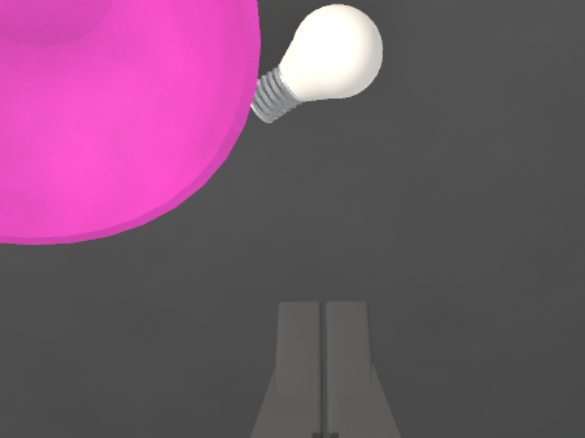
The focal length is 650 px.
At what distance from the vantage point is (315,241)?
0.27 m

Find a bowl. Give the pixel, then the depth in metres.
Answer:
[71, 69], 0.208 metres

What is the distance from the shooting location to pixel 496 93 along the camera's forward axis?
220mm

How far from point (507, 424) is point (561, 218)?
0.16 metres

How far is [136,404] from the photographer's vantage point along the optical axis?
347mm

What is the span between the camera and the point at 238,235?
0.26 meters

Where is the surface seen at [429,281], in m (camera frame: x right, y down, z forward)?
(0.061, 0.028, 0.284)

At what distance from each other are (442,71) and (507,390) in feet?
0.67

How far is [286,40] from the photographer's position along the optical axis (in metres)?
0.21

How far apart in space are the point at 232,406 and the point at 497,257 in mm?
165

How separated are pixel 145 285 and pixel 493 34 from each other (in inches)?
6.86

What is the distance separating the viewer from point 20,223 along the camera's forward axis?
19.9 centimetres

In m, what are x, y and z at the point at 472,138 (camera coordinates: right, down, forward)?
(0.066, -0.029, 0.233)

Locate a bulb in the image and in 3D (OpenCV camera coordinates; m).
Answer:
(322,61), at (0.008, -0.045, 0.183)

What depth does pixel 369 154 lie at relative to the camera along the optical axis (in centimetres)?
23.7

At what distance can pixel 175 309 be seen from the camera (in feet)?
0.97
